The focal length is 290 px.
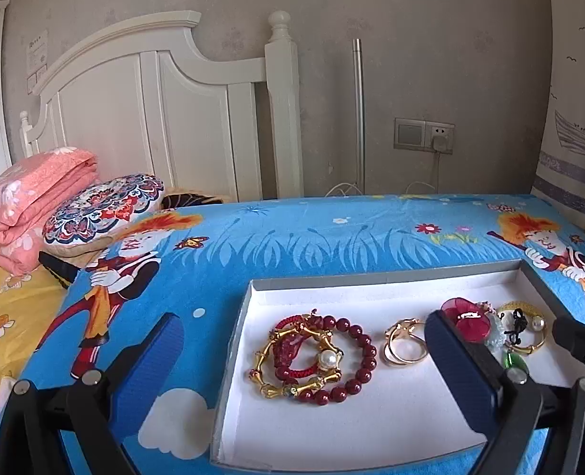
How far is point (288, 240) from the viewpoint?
38.0 cm

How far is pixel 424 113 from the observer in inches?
27.11

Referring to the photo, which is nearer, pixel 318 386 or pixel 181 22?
pixel 318 386

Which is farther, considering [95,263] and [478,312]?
[95,263]

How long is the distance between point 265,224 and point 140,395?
1.144ft

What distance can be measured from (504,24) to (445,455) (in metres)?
0.945

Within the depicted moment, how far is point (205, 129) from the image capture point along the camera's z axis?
0.811m

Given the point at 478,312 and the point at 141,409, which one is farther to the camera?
the point at 478,312

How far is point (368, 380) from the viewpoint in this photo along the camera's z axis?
0.612 feet

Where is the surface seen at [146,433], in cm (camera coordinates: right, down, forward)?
(-10.6, 14.1, 15.6)

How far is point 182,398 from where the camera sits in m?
0.187

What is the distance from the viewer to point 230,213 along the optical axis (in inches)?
17.46

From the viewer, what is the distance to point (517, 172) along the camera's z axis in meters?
0.679

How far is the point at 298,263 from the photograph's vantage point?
13.17 inches

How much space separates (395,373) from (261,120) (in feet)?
2.438

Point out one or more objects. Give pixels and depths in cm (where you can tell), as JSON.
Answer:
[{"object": "folded pink quilt", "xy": [29, 201]}, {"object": "blue cartoon bedspread", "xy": [305, 233], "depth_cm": 39.2}, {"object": "shallow white tray", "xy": [329, 419], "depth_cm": 16.8}, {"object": "patterned pillow", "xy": [105, 205], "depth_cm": 58.0}, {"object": "dark red bead bracelet", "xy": [353, 371]}, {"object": "gold rings", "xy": [405, 343]}]

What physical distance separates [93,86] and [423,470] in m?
1.297

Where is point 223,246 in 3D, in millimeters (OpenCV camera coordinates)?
(-90, 12, 377)
